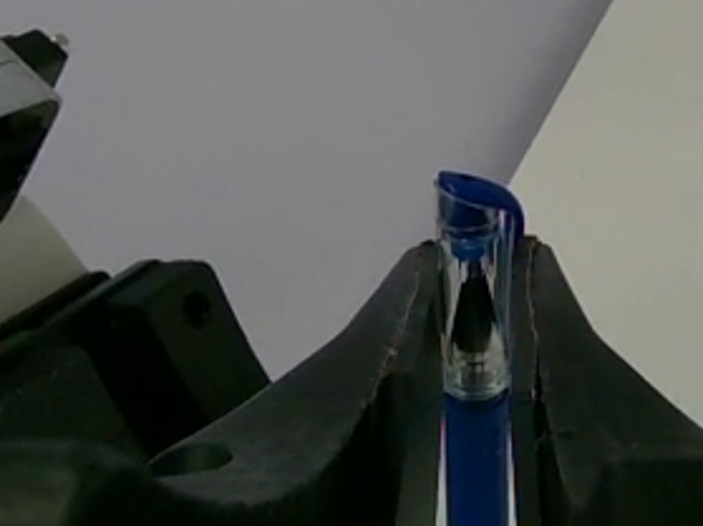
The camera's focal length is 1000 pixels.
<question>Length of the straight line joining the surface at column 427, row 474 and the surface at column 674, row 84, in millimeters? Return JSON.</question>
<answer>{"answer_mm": 490}</answer>
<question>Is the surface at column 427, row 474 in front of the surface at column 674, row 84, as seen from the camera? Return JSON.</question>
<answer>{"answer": true}</answer>
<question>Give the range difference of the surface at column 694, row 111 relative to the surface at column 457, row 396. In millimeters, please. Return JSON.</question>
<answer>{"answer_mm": 389}</answer>
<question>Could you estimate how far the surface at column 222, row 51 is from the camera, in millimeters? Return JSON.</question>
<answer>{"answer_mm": 609}</answer>
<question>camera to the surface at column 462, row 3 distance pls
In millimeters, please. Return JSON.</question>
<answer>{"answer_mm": 647}</answer>
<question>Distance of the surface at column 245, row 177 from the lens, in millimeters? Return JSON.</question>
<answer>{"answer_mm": 633}</answer>
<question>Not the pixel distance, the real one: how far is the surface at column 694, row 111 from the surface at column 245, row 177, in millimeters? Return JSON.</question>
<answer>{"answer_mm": 276}</answer>
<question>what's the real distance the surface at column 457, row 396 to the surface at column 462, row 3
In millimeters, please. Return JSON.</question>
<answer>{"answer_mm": 546}</answer>
